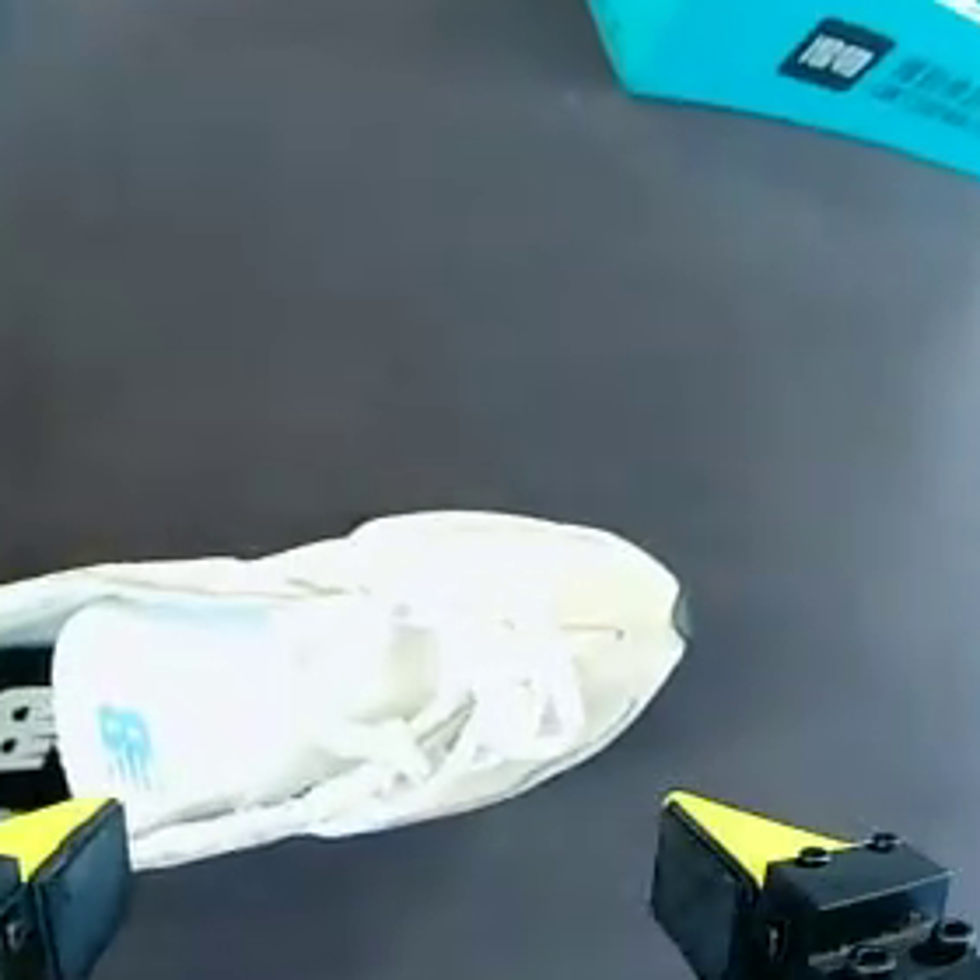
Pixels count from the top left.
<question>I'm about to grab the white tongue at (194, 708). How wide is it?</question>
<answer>5.2 cm.</answer>
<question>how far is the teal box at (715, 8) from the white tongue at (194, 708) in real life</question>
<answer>36.6 cm.</answer>
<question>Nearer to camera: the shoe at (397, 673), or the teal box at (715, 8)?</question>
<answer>The shoe.</answer>
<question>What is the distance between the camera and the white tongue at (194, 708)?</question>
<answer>18.3 cm.</answer>
